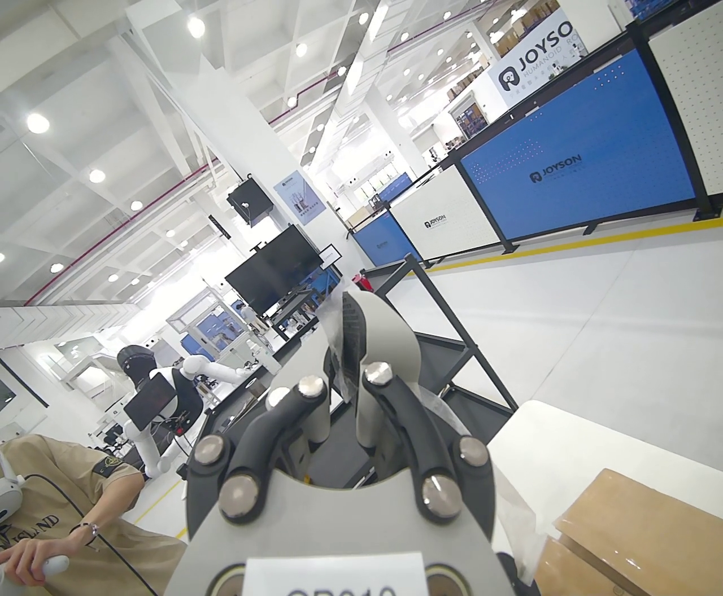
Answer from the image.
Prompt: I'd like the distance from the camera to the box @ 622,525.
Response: 0.29 m.

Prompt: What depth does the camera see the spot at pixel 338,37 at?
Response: 3.78 m.

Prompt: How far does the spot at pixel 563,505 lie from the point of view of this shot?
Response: 0.48 m.

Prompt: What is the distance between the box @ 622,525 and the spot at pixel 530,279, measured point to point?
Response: 2.18 m.

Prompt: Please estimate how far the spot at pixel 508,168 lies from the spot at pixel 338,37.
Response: 3.56 m.

